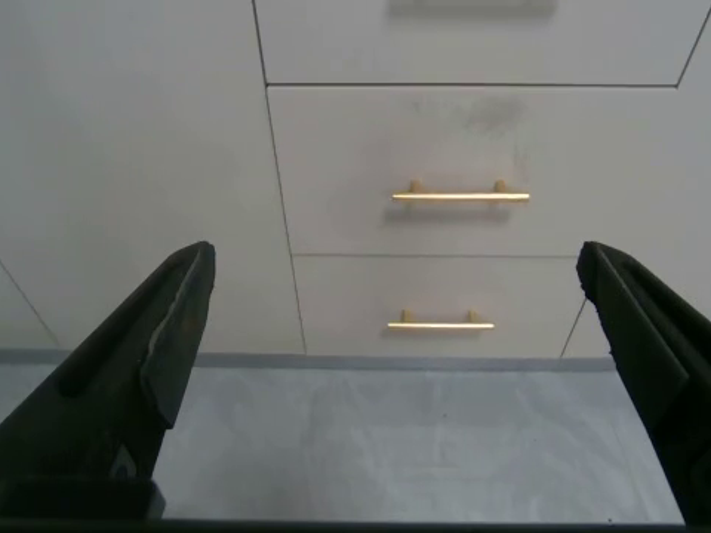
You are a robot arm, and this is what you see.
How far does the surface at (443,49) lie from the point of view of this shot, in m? 0.412 meters
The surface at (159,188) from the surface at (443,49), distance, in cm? 31.7 centimeters
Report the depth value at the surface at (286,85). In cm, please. 43.7 centimeters
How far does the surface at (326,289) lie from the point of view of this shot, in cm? 60.7 centimeters
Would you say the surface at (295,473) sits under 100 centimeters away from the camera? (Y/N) Y
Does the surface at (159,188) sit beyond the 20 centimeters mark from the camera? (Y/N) Y
